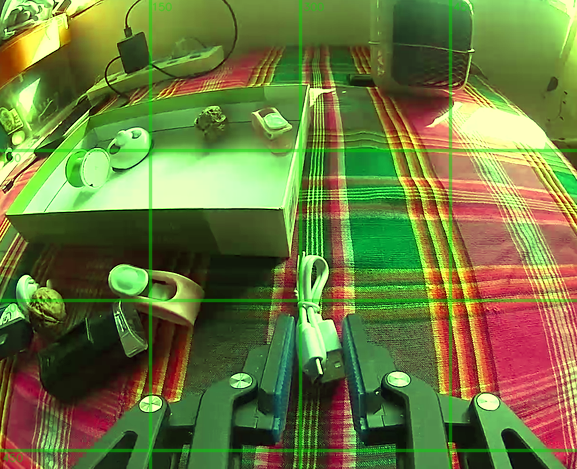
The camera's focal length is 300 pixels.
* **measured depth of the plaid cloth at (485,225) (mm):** 154
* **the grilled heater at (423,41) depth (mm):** 224
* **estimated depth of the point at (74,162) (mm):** 202
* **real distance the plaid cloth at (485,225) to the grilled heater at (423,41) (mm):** 200
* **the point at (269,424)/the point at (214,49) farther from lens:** point at (214,49)
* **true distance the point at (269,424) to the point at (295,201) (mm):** 119
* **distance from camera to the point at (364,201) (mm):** 172
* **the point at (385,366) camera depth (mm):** 81
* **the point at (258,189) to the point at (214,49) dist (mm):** 356
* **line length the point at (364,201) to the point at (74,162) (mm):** 238
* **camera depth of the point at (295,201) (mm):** 162
